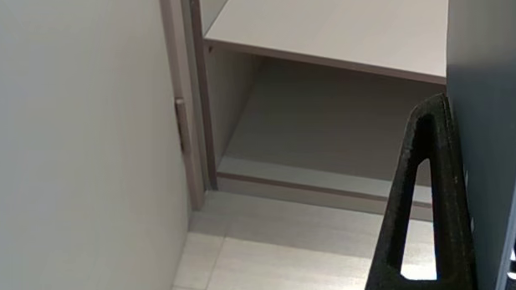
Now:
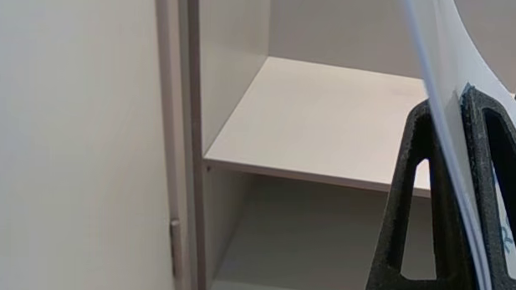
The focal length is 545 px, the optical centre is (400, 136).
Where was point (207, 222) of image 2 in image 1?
[213, 102]
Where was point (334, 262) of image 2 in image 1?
[339, 142]
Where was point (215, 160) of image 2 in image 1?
[216, 41]
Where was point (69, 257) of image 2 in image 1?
[75, 131]
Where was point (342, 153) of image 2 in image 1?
[344, 36]
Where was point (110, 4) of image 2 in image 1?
out of view
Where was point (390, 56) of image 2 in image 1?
out of view
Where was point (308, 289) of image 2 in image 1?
[313, 167]
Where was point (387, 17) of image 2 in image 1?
out of view
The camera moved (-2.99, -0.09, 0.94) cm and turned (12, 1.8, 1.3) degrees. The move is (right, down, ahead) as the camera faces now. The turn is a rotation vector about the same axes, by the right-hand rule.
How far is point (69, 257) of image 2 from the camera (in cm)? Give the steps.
Same point in image 1: (75, 131)
Lens distortion: small
Without the rotation = (75, 131) rotated by (-12, -1.8, -1.3) degrees = (45, 256)
Shift in x = 45 - 69 = -24 px
Pixels from centre = 45 - 400 = -355 px
Depth = (focal length × move right - pixels from centre × move ahead) / shift = (545 × (-2.99) - (-355) × 0.94) / (-24) = (-1629.55 - (-333.7)) / (-24) = -1295.85 / (-24) = 54.0 cm
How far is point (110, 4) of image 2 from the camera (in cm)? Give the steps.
Same point in image 1: out of view, so can't triangulate
Depth by eye ≈ 58.5 cm
